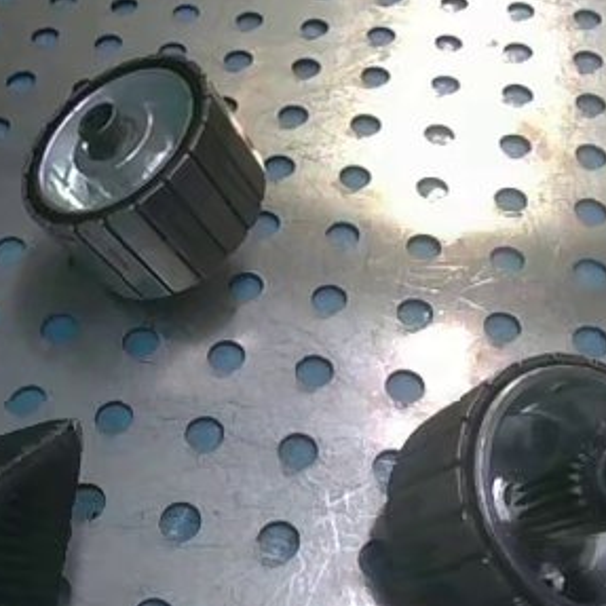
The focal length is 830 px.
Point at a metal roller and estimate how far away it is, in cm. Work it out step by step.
Pixel: (146, 182)
Edge pixels: (73, 253), (225, 101)
Size in the image = √((225 - 73)² + (253 - 101)²) = 215 px
Physical size ≈ 3.3 cm
Depth = focal length · physical size / size in the image = 830 · 3.3 / 215 = 12.7 cm
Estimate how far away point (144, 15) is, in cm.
18.7
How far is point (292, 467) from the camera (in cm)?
12.5
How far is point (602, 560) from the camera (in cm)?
9.5
